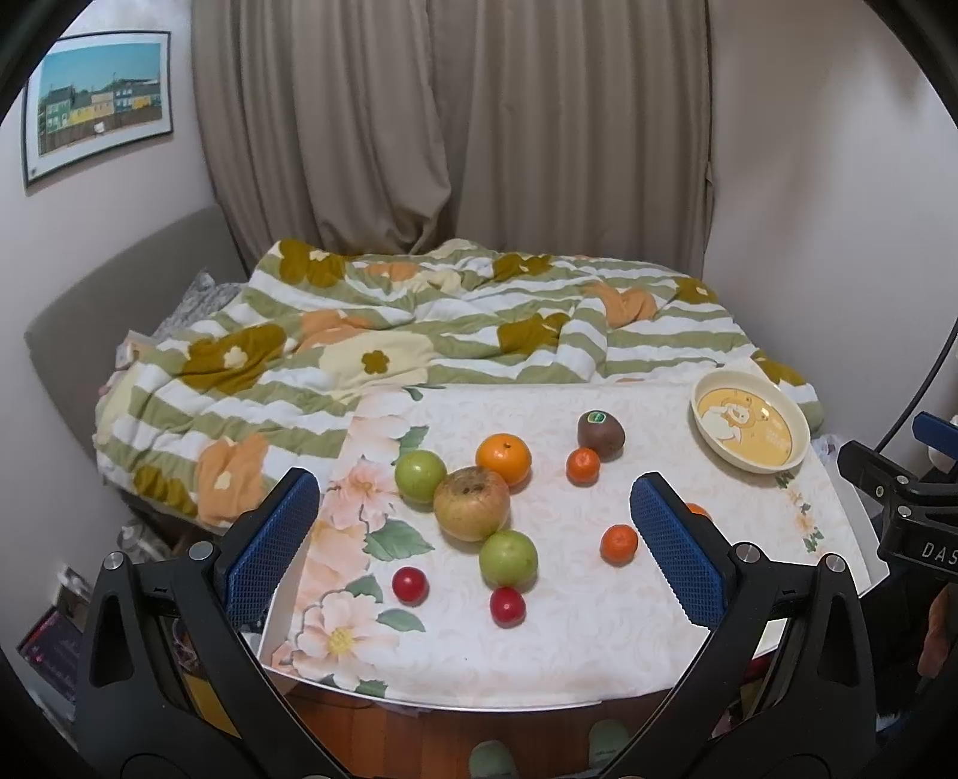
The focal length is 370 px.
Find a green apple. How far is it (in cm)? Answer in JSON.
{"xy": [420, 469], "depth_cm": 35.0}
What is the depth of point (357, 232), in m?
1.378
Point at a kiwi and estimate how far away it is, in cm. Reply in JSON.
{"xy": [600, 431], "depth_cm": 39.3}
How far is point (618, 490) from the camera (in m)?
0.368
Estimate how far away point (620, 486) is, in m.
0.372
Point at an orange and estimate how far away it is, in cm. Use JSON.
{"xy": [503, 453], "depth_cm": 36.5}
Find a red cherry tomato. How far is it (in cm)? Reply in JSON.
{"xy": [411, 585], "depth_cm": 27.4}
